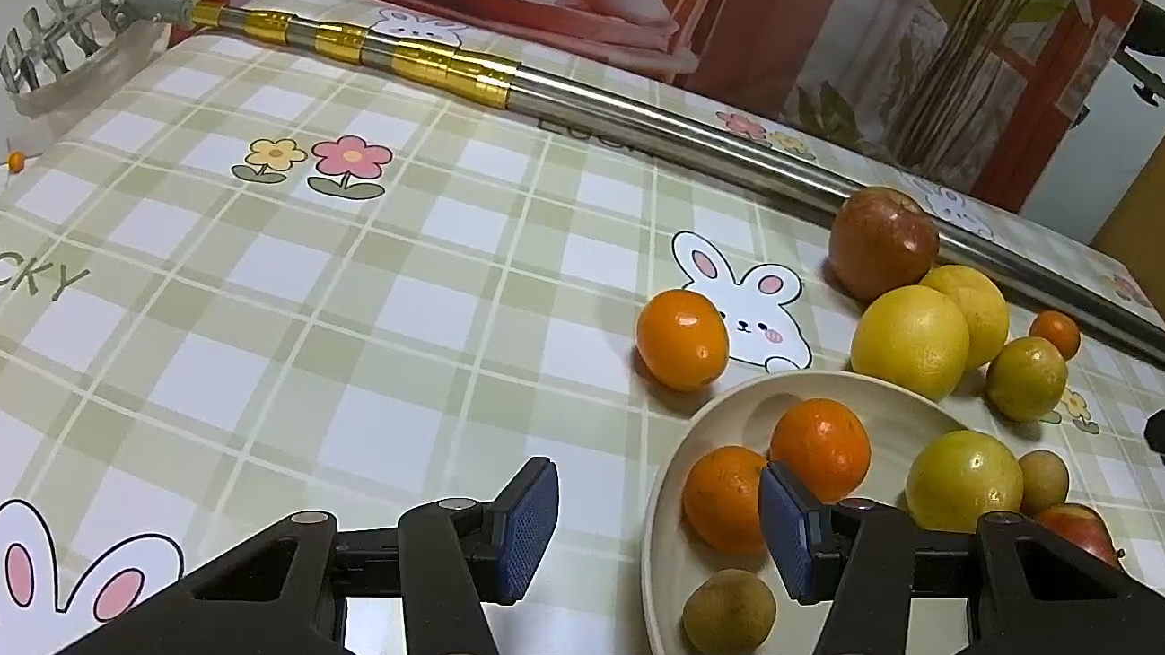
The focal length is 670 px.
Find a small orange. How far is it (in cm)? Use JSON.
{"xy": [719, 493], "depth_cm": 19.7}
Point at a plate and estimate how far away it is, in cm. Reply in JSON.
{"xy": [898, 420], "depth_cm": 26.9}
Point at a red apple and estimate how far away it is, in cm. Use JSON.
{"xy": [1078, 517], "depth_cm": 20.0}
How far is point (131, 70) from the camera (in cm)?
32.5
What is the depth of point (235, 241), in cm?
23.4
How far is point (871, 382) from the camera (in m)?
0.265
